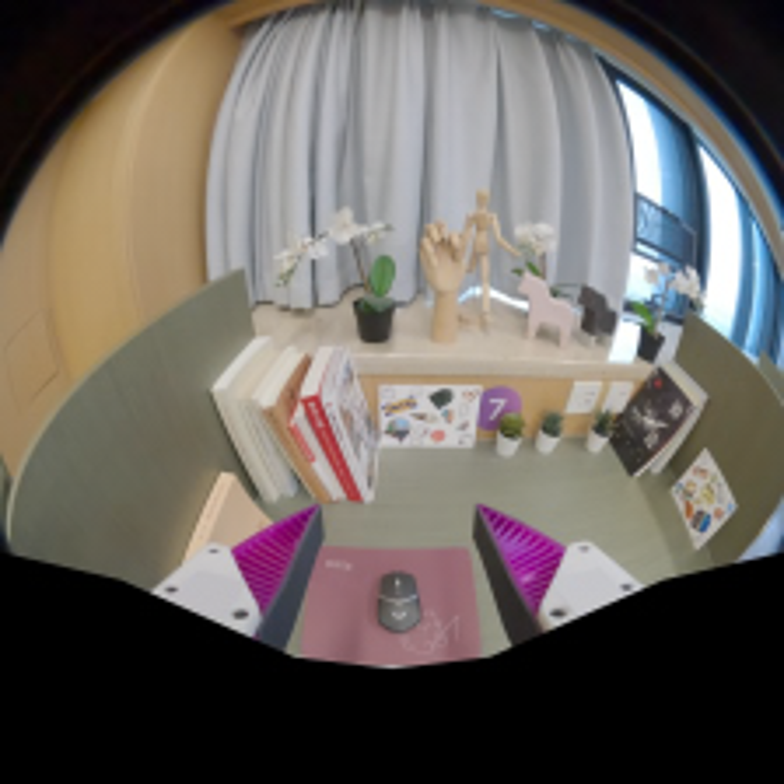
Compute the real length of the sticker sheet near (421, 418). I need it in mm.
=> 211 millimetres
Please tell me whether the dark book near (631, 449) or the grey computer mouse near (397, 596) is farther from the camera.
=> the dark book
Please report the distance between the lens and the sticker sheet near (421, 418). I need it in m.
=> 0.65 metres
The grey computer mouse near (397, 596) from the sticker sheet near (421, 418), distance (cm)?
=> 37 centimetres
